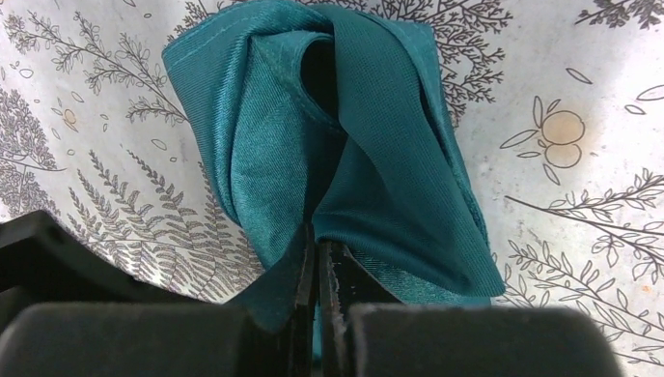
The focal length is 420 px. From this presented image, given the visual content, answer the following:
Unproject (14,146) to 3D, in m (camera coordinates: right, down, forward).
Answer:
(-0.184, -0.024, 0.234)

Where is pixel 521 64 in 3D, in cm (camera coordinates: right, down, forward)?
(5.0, -3.3, 11.2)

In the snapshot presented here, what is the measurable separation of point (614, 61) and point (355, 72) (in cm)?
6.5

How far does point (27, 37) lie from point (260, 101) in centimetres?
13.7

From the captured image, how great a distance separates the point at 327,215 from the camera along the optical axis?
142mm

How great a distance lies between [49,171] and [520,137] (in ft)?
0.785

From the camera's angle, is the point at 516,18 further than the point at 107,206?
No

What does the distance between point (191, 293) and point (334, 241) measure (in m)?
0.124

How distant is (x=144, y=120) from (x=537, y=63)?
153 millimetres

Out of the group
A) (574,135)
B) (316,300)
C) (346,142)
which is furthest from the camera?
(346,142)

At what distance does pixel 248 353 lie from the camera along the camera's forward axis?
0.037 m

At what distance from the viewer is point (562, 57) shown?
0.107 m

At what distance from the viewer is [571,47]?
0.105 m

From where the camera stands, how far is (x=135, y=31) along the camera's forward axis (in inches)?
6.38

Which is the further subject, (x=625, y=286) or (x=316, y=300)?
(x=625, y=286)

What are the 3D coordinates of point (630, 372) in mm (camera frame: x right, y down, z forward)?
(94, 58, 134)

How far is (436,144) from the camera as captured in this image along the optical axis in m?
0.115

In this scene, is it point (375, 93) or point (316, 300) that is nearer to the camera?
point (316, 300)

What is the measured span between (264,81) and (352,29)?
0.036 m

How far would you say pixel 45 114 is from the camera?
8.22 inches

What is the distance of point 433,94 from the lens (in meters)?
0.116

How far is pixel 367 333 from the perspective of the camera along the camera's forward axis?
0.109 feet

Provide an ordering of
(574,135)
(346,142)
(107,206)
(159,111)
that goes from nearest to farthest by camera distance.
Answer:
(574,135) < (346,142) < (159,111) < (107,206)
